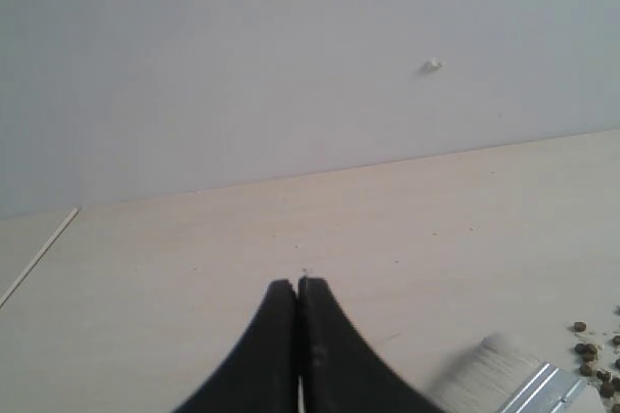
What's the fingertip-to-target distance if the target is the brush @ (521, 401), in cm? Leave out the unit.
27.5
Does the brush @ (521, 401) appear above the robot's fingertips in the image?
no
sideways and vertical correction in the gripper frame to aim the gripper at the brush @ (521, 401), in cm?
14.6 to the right, 17.4 down
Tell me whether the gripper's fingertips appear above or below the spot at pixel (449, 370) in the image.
above
